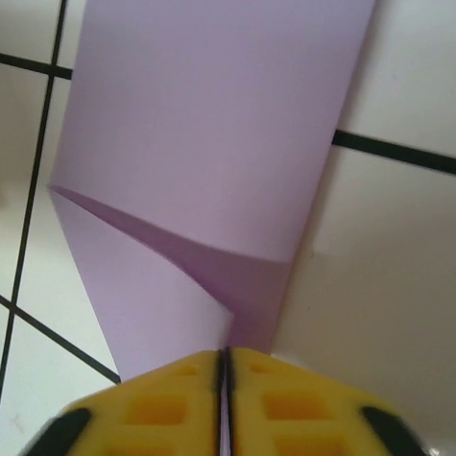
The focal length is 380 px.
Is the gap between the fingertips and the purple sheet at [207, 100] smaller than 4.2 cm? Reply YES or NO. NO
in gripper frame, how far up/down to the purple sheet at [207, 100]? 5.7 cm up
